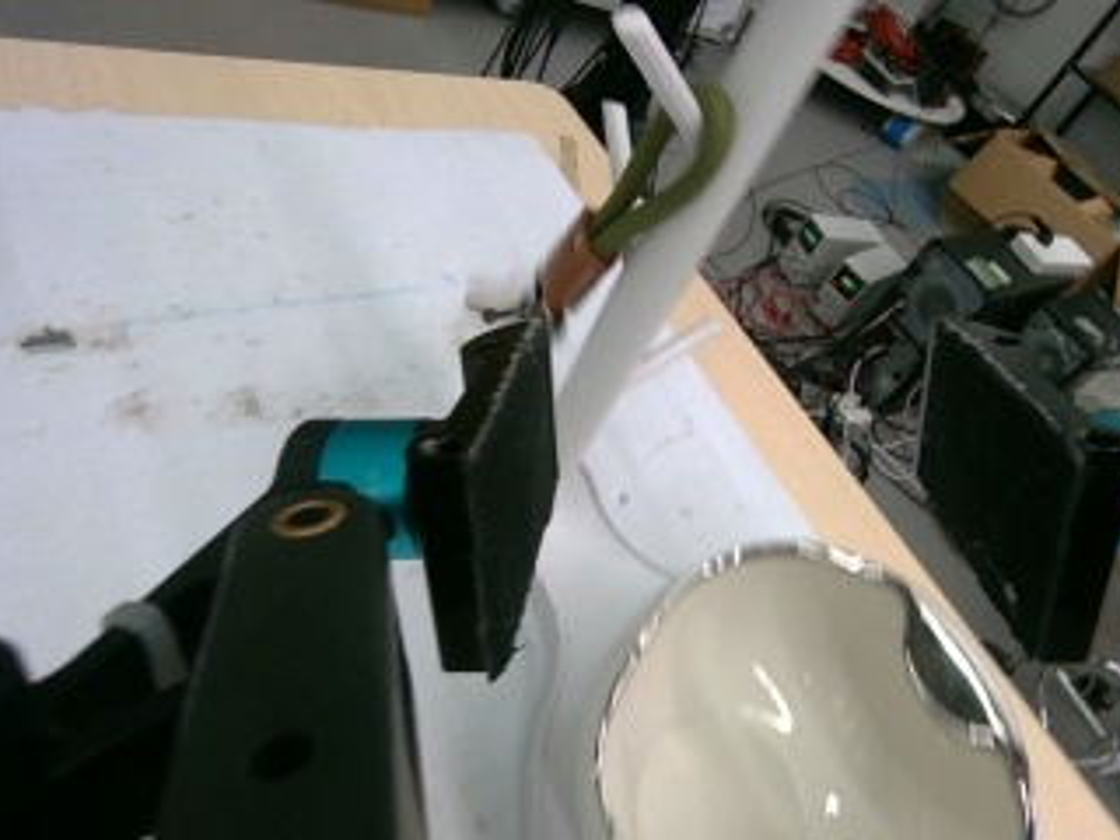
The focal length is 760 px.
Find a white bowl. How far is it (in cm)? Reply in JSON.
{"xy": [796, 712], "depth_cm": 27.4}
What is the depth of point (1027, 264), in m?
1.413
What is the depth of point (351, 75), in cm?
47.0
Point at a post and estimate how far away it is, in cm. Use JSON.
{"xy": [680, 218], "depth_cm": 20.9}
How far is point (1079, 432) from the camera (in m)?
0.079
